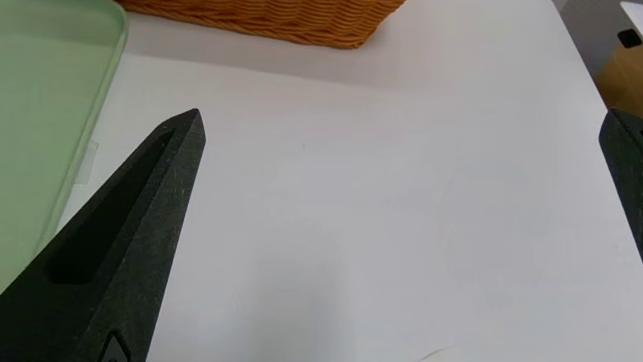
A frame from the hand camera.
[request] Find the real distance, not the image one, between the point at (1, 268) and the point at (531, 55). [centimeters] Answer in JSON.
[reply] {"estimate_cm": 45}
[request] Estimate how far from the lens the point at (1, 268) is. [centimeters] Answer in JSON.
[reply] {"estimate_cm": 27}
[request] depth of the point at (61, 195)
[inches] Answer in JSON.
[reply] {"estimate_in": 12}
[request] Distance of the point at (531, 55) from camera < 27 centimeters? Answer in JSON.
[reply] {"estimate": false}
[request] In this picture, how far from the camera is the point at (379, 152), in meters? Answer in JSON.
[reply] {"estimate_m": 0.37}
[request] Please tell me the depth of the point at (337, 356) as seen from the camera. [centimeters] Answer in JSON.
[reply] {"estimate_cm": 27}
